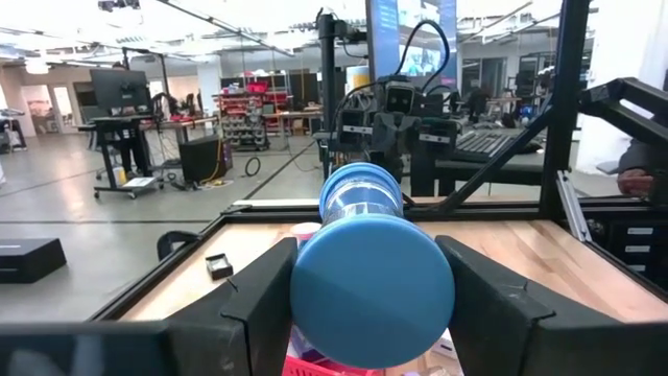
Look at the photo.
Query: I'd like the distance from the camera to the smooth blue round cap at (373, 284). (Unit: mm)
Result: 84 mm
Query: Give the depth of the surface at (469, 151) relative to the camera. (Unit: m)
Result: 0.993 m
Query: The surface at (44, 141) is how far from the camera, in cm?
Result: 553.7 cm
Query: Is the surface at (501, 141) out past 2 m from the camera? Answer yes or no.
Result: No
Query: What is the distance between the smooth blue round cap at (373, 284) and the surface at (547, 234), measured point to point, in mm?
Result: 686 mm
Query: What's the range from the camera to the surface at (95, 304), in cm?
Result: 193.6 cm
